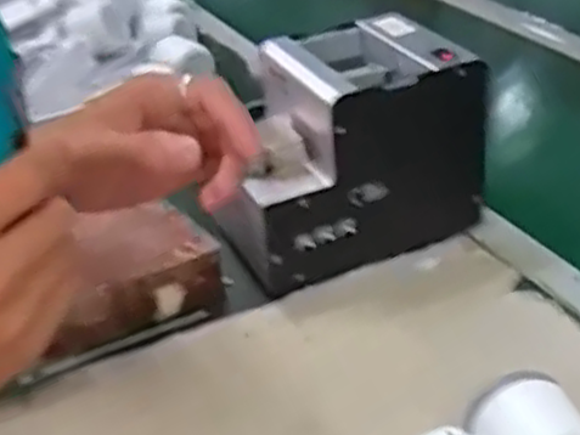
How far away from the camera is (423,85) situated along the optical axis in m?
0.589

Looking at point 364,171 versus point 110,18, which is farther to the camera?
point 110,18

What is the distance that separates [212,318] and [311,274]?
0.255ft

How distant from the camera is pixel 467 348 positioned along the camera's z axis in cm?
56.9

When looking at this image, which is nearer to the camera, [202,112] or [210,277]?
[202,112]

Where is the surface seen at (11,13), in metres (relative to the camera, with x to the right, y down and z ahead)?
(-0.305, -0.224, 0.991)

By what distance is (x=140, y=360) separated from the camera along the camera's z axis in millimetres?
581

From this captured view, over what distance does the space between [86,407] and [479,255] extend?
30.0 centimetres

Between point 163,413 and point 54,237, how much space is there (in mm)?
174

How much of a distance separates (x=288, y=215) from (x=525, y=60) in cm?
90.3

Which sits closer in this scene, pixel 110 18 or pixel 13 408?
pixel 13 408

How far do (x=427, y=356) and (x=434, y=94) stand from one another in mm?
177

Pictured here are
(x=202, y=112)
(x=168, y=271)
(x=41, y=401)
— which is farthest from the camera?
(x=168, y=271)

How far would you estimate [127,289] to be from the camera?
0.605 meters

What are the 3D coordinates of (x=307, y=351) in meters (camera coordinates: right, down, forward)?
(0.012, 0.090, 0.588)

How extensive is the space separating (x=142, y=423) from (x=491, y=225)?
0.997 feet

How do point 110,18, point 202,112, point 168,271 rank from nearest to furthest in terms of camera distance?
point 202,112 → point 168,271 → point 110,18

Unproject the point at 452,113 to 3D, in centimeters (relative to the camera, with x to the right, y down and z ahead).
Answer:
(11.3, -7.2, 60.5)

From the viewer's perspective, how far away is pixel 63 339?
0.596m

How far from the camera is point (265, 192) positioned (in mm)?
605

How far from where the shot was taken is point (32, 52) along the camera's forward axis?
3.021 ft

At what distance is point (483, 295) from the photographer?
0.612 meters

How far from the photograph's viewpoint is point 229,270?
66.3 centimetres
